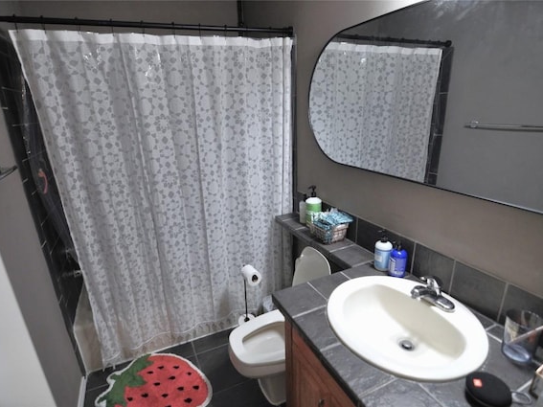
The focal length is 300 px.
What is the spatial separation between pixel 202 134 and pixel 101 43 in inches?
25.3

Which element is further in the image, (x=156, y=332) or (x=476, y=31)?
(x=156, y=332)

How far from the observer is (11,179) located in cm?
128

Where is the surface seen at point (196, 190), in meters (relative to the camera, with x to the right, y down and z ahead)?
(-0.46, -0.08, 1.84)

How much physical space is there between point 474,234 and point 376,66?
829mm

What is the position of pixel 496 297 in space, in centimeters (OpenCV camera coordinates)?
(77, 32, 104)

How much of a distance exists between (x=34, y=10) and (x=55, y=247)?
1569mm

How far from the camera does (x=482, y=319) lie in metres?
1.06

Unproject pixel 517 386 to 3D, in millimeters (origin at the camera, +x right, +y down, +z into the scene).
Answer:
(663, 493, 818)

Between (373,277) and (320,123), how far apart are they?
0.94 meters

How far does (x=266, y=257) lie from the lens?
7.26ft

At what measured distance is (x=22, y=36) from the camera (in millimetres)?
1325

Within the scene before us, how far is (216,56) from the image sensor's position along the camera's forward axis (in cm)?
167

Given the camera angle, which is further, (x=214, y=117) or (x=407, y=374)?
(x=214, y=117)

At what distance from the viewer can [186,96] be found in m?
1.67

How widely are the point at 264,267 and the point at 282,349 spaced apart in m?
0.69

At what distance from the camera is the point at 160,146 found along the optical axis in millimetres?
1683

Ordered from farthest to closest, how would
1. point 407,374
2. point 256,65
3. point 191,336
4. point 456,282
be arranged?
point 191,336
point 256,65
point 456,282
point 407,374

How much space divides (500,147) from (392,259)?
1.89 ft

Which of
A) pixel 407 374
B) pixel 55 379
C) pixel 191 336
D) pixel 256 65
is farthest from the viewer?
pixel 191 336

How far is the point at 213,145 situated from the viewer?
1.80 m

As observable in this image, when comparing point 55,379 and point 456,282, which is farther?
point 55,379

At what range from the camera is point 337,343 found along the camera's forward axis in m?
0.96
